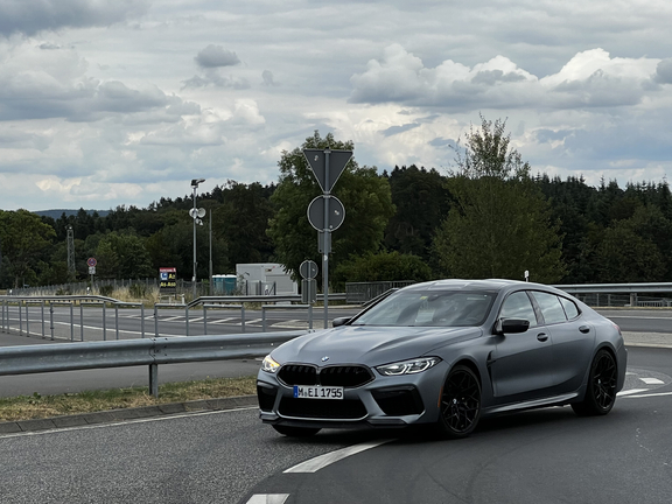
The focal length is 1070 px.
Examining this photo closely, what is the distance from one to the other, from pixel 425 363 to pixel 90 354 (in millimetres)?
4553

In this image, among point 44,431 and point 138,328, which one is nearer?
point 44,431

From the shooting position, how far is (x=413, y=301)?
9997 millimetres

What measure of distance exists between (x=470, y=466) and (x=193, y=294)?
52.3 m

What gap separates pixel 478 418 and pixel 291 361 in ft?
5.58

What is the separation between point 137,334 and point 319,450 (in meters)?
23.2

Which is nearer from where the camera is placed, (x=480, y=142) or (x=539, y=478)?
(x=539, y=478)

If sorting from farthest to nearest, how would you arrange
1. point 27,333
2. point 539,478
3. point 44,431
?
point 27,333
point 44,431
point 539,478

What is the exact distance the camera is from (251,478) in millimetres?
7266

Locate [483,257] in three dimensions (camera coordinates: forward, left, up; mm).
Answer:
(44948, -6214, -221)

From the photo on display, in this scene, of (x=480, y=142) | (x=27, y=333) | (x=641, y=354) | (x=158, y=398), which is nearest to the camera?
(x=158, y=398)

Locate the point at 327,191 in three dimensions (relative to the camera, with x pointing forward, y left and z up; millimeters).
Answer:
(15359, 126, 865)

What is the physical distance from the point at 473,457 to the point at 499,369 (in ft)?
4.95

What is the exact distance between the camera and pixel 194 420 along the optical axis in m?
10.7

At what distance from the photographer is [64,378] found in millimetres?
15771

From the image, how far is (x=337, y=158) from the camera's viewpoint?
616 inches

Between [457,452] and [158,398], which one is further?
[158,398]

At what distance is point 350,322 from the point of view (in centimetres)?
1014

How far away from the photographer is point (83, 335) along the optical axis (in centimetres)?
2974

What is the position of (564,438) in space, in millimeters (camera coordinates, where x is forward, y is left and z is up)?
(9177, -1960, -1599)

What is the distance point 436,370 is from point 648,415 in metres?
3.14

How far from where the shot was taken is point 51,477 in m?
7.45

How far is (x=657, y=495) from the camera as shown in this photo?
661 cm
